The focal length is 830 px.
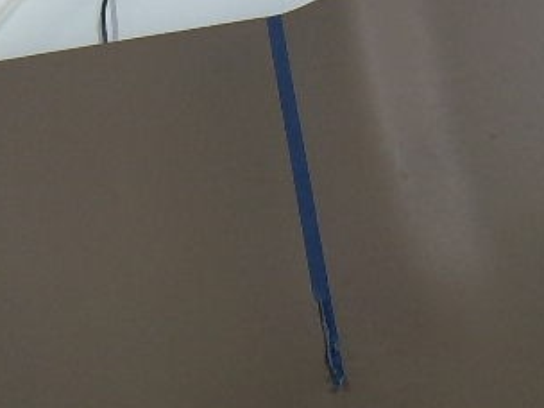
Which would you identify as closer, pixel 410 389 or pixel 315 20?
pixel 410 389

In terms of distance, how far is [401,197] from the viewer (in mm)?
501

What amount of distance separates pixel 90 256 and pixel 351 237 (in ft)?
0.517

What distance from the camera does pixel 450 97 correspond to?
526 millimetres

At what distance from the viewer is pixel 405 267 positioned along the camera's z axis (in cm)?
48.2

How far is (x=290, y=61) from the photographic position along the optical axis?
0.550 metres

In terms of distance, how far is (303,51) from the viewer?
553 millimetres

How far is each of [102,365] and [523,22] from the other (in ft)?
1.116

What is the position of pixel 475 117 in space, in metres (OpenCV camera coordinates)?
(0.126, -0.054, 0.518)

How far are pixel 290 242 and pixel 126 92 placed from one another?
15.2cm

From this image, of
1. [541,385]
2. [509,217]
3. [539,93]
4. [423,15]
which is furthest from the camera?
[423,15]

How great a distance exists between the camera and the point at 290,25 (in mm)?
561

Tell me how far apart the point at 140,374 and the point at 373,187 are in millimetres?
177

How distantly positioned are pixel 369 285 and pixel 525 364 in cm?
9.8

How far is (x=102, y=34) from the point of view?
0.699 m

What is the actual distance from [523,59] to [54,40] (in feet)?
1.236

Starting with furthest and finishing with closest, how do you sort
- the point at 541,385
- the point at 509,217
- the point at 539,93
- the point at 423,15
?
the point at 423,15, the point at 539,93, the point at 509,217, the point at 541,385

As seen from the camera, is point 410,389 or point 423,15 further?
point 423,15

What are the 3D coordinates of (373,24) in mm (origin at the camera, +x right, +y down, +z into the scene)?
(66, -116, 554)

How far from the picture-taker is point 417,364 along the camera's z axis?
0.457 meters

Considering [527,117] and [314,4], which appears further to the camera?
[314,4]

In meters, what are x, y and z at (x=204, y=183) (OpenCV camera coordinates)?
(-0.041, -0.012, 0.520)

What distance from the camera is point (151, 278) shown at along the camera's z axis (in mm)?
498
